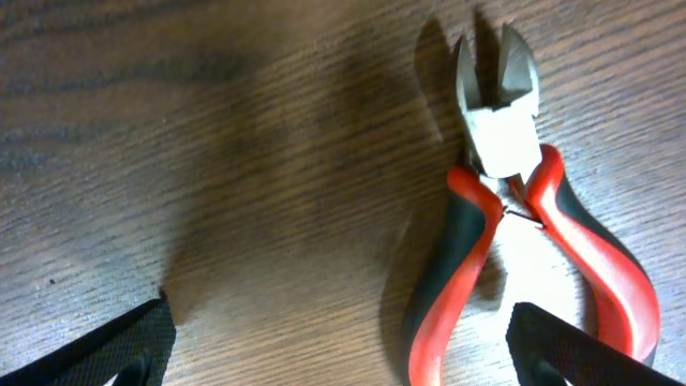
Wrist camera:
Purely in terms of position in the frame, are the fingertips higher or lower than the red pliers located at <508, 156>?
Lower
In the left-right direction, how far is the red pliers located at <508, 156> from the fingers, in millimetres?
Right: 35 millimetres
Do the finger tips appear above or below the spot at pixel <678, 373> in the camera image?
Above
